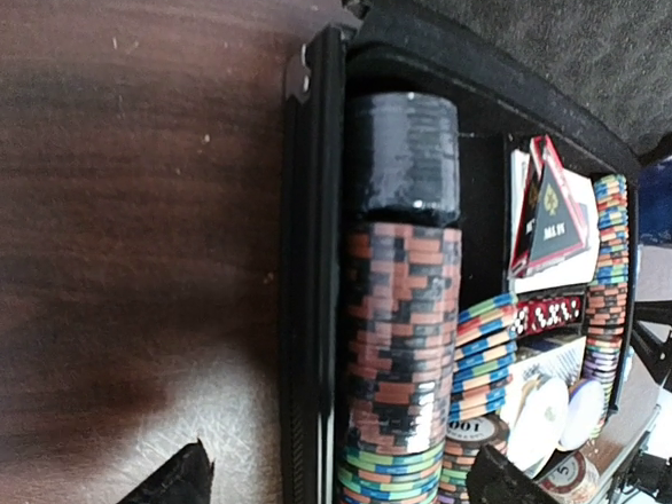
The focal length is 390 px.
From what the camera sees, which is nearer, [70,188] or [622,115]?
[70,188]

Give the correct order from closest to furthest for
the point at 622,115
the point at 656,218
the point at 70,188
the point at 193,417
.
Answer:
the point at 70,188, the point at 193,417, the point at 622,115, the point at 656,218

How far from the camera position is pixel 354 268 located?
4.19 inches

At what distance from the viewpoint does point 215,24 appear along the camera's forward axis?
11.2cm

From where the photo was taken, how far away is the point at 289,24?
12.6 centimetres

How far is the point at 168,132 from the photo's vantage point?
10.7cm

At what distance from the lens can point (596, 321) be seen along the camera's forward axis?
0.21m

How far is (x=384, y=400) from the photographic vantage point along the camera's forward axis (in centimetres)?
10.4

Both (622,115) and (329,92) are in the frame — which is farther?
(622,115)

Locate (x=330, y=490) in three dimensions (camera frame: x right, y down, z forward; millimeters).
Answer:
(-2, 75, 106)

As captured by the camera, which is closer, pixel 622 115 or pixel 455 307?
pixel 455 307

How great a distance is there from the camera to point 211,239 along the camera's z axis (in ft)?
0.38

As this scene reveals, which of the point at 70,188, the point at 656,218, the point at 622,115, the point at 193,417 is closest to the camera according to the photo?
the point at 70,188

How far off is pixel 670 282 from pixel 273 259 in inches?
28.16

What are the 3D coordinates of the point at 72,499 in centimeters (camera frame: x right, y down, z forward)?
(-8.9, 8.2, 8.9)

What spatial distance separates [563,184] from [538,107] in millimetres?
44

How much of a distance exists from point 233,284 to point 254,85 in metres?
0.07

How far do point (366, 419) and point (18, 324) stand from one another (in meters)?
0.11

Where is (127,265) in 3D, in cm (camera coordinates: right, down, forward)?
(-6.1, 0.3, 10.3)

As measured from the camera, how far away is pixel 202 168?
0.11 meters

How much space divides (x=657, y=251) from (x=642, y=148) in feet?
1.02

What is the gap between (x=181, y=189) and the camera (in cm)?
11.0

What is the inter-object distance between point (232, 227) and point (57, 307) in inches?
2.37
